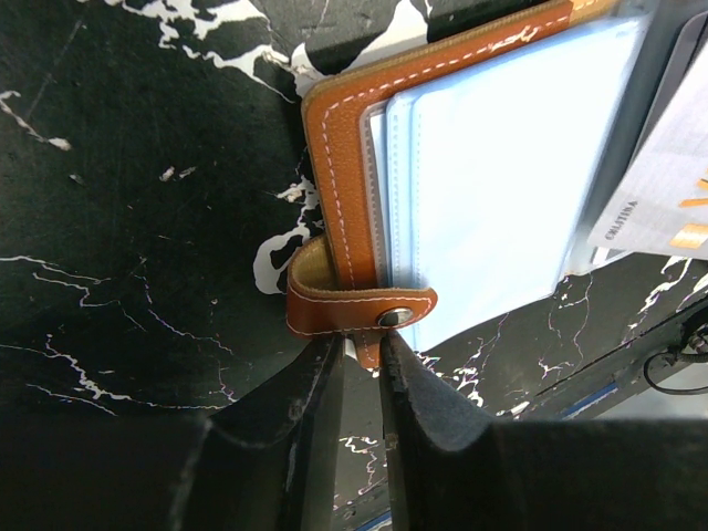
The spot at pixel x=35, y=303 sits 9.9 cm from the camera.
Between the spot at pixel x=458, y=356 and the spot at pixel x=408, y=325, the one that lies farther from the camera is the spot at pixel x=458, y=356.
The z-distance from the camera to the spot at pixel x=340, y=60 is 8.8 cm.
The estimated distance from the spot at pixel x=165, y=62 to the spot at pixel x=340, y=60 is 3.0 cm.
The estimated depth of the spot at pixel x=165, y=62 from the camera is 7.7 cm.
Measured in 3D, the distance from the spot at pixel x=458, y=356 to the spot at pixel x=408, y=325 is 6.9 cm.
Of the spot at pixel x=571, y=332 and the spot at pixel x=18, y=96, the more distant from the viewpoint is the spot at pixel x=571, y=332.
